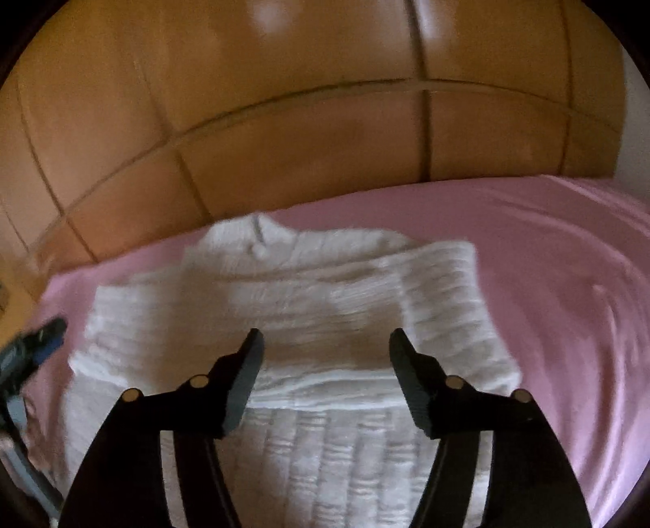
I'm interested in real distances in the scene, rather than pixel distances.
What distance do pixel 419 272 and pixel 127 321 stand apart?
32.5 centimetres

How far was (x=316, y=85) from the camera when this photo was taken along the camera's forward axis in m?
0.292

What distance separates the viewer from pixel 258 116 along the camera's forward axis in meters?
0.316

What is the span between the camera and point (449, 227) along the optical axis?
283 millimetres

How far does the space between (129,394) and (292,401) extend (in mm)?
101

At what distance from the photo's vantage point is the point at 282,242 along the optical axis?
0.286m

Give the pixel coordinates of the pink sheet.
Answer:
[549, 284]

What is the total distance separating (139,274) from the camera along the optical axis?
33.1 centimetres

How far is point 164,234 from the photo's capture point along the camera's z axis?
441 millimetres

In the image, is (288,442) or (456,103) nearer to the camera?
(288,442)

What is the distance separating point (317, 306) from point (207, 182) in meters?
0.325

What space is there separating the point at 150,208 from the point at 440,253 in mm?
491

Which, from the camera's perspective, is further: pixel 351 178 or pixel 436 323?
pixel 351 178

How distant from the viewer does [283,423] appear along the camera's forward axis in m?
0.140

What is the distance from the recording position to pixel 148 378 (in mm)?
171

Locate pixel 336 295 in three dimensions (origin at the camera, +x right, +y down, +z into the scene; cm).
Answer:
(1.1, 1.9, 19.8)

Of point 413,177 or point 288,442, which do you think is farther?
point 413,177

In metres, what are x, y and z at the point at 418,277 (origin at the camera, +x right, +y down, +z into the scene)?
(0.077, 0.004, 0.193)
